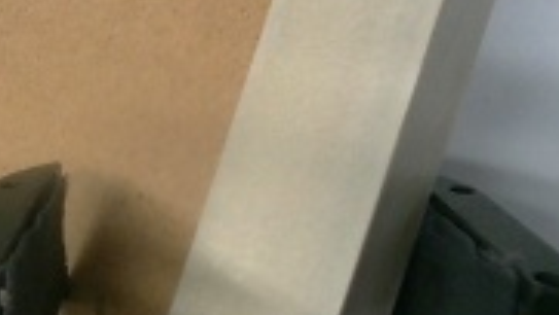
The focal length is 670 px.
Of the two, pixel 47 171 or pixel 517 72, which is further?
pixel 517 72

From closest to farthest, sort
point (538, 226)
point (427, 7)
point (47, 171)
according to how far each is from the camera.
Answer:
point (427, 7)
point (47, 171)
point (538, 226)

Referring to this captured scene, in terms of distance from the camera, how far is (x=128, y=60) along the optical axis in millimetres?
103

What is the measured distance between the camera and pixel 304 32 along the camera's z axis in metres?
0.080

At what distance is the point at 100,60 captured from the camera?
10.8 centimetres

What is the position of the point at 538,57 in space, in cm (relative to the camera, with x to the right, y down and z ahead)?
(5.2, -2.0, 14.9)

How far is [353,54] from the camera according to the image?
0.249 feet

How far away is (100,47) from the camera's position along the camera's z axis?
0.109 m

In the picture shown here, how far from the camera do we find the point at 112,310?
0.095 metres

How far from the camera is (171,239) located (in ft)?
0.303

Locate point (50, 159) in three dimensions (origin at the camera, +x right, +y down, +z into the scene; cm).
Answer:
(-4.0, 0.0, 11.3)

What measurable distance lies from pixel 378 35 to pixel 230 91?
0.079 feet

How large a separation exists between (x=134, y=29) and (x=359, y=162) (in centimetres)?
4.8

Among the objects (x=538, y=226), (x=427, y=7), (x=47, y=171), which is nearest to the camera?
(x=427, y=7)

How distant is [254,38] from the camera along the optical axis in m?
0.091

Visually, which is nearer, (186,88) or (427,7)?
(427,7)

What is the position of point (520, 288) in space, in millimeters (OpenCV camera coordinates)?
(24, 13, 72)

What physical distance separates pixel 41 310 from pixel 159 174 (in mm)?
26

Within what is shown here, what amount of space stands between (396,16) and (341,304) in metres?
0.031

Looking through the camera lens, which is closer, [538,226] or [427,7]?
[427,7]

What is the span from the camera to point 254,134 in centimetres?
8.0

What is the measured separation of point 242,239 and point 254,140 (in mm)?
12
